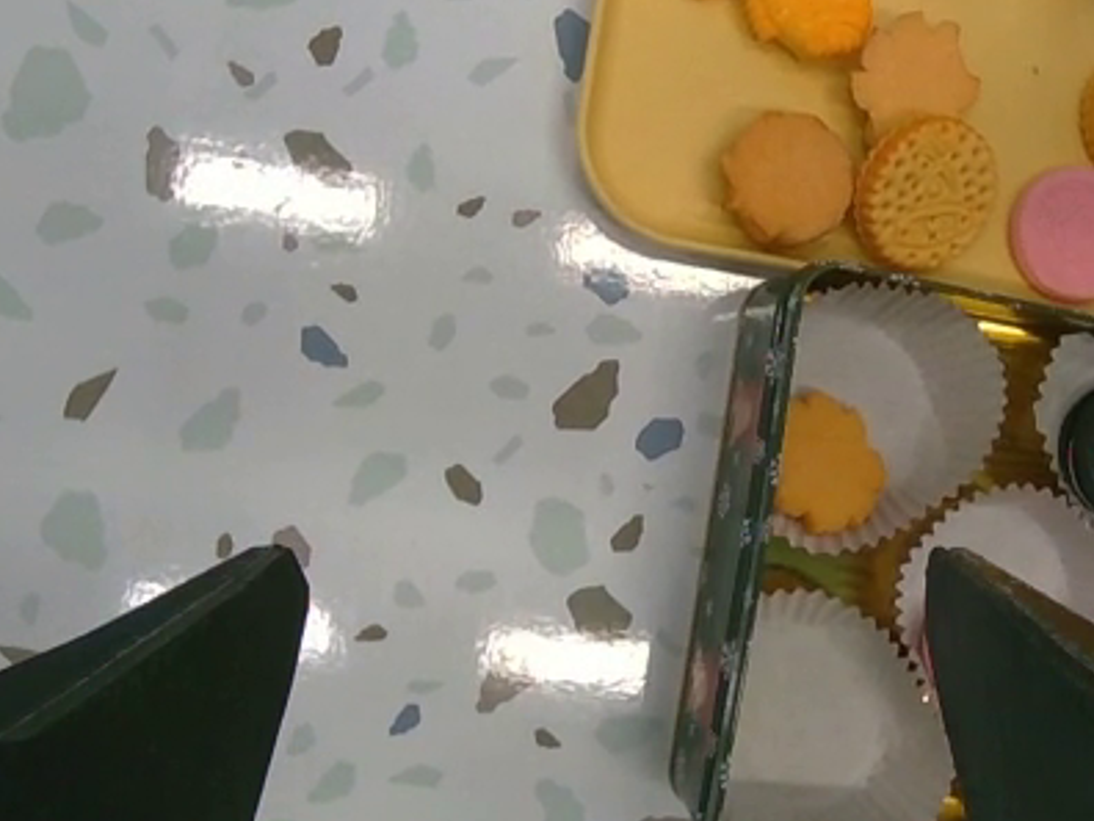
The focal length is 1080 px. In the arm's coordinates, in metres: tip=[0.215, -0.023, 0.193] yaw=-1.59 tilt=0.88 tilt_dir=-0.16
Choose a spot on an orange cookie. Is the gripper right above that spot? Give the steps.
Orange cookie: at (924, 189)
Spot straight below the gripper: (527, 484)
Offset right in the image ≈ 0.118 m
Offset up in the image ≈ 0.091 m
Image right, in the arm's axes = (cos(yaw), sin(yaw)) = (cos(-1.59), sin(-1.59)) = (-0.019, -1.000)
Image up, in the arm's axes = (-sin(yaw), cos(yaw)) = (1.000, -0.019)
Move = offset right × image right + offset up × image up = 0.118 × (-0.019, -1.000) + 0.091 × (1.000, -0.019) = (0.089, -0.120) m
New position = tip + move = (0.215, -0.023) + (0.089, -0.120) = (0.304, -0.143) m
Length of the move = √(0.089² + (-0.120)²) = 0.149 m
Lined up (within 0.02 m)? 0.149 ≥ 0.02, so no
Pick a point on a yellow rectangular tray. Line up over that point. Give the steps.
Yellow rectangular tray: at (680, 76)
Spot straight below the gripper: (527, 484)
Offset right in the image ≈ 0.046 m
Offset up in the image ≈ 0.127 m
Image right, in the arm's axes = (cos(yaw), sin(yaw)) = (cos(-1.59), sin(-1.59)) = (-0.019, -1.000)
Image up, in the arm's axes = (-sin(yaw), cos(yaw)) = (1.000, -0.019)
Move = offset right × image right + offset up × image up = 0.046 × (-0.019, -1.000) + 0.127 × (1.000, -0.019) = (0.126, -0.048) m
New position = tip + move = (0.215, -0.023) + (0.126, -0.048) = (0.341, -0.071) m
Length of the move = √(0.126² + (-0.048)²) = 0.135 m
Lined up before the move (within 0.02 m)? 0.135 ≥ 0.02, so no
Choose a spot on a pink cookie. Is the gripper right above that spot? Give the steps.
Pink cookie: at (1073, 228)
Spot straight below the gripper: (527, 484)
Offset right in the image ≈ 0.176 m
Offset up in the image ≈ 0.083 m
Image right, in the arm's axes = (cos(yaw), sin(yaw)) = (cos(-1.59), sin(-1.59)) = (-0.019, -1.000)
Image up, in the arm's axes = (-sin(yaw), cos(yaw)) = (1.000, -0.019)
Move = offset right × image right + offset up × image up = 0.176 × (-0.019, -1.000) + 0.083 × (1.000, -0.019) = (0.080, -0.178) m
New position = tip + move = (0.215, -0.023) + (0.080, -0.178) = (0.295, -0.201) m
Length of the move = √(0.080² + (-0.178)²) = 0.195 m
Lined up (within 0.02 m)? 0.195 ≥ 0.02, so no
